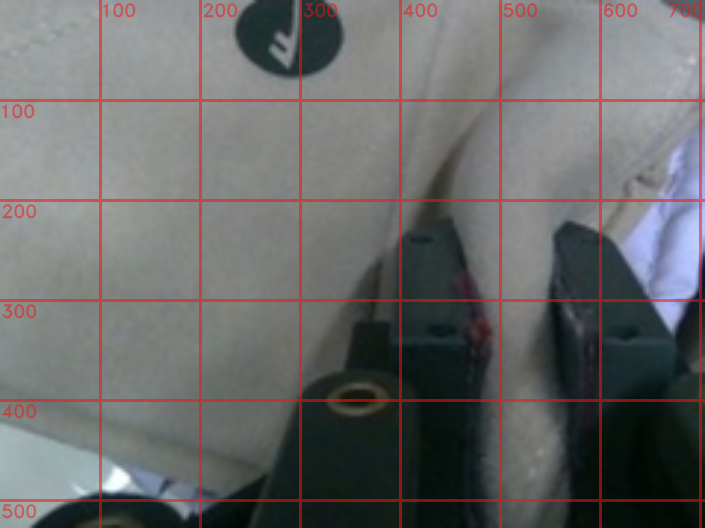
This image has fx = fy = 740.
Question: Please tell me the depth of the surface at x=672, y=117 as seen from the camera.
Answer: It's about 0.100 metres away.

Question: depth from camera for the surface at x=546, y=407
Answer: That's 0.083 metres.

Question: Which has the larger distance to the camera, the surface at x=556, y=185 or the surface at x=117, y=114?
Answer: I'd go with the surface at x=117, y=114.

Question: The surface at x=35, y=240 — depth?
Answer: Estimated at 0.147 metres.

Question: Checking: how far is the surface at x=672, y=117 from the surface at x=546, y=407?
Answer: About 0.047 metres, straight-line.

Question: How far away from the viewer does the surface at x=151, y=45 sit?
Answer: Close to 0.158 metres.

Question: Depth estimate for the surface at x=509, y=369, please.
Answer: The camera is 0.086 metres from the surface at x=509, y=369.

